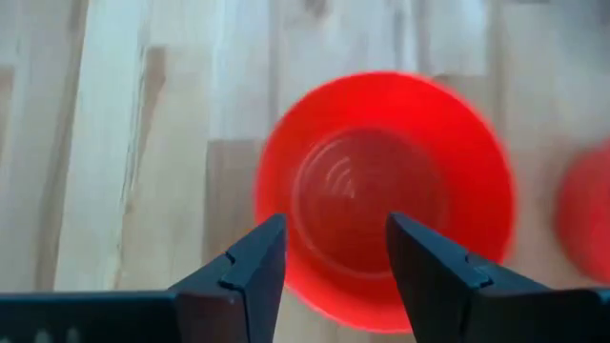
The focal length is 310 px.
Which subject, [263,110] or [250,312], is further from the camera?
[263,110]

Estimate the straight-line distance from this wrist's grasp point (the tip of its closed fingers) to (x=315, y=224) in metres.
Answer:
0.064

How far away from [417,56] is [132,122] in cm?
18.3

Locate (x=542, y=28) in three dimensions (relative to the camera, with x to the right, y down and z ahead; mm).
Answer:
(148, -92, 194)

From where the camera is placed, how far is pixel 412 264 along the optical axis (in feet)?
0.275

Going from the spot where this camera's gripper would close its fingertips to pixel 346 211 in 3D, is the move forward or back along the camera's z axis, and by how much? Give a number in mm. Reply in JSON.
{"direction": "forward", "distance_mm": 63}

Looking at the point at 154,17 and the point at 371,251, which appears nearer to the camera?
the point at 371,251

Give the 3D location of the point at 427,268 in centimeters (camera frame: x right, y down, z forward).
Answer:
(2.9, 2.4, 7.6)

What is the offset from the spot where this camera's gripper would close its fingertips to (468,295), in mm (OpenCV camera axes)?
(20, 6, -49)

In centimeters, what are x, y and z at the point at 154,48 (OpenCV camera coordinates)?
(-10.1, -8.0, 19.8)

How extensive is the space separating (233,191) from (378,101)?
97 millimetres

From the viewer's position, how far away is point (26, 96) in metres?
0.196

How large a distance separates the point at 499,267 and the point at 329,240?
109 millimetres

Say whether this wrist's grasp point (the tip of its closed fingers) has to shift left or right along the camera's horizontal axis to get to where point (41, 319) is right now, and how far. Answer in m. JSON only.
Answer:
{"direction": "left", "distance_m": 0.041}

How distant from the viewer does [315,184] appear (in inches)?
6.82

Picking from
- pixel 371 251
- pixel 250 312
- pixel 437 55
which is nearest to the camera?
pixel 250 312

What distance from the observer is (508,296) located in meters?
0.053

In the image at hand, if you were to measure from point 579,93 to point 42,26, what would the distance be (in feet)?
1.141

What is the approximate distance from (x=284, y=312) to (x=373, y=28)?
18.1 cm

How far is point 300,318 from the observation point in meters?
0.171

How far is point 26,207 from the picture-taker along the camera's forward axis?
0.608 feet

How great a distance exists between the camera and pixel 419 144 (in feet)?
0.554

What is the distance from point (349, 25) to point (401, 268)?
16.2cm

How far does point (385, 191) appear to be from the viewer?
0.565 ft

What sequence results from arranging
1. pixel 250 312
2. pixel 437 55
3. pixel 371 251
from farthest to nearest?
pixel 437 55
pixel 371 251
pixel 250 312

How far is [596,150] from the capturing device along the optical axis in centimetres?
18.2

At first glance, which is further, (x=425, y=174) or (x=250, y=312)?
(x=425, y=174)
